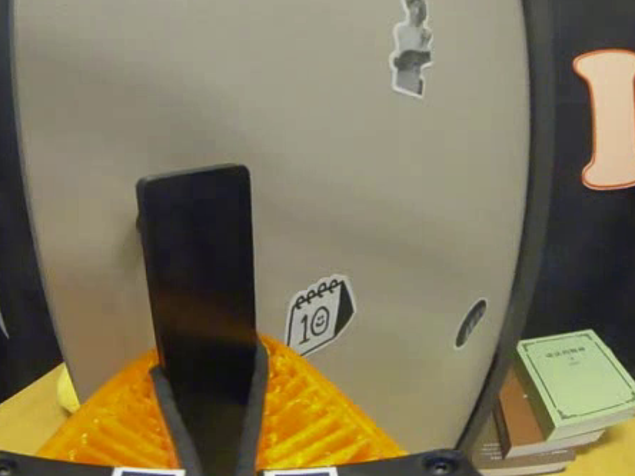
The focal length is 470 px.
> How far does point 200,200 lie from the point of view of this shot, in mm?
113
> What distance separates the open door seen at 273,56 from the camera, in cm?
14.2
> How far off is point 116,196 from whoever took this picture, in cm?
11.4
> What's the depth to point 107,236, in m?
0.115
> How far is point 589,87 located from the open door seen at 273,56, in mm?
929
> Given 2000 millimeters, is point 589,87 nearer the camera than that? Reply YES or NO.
YES
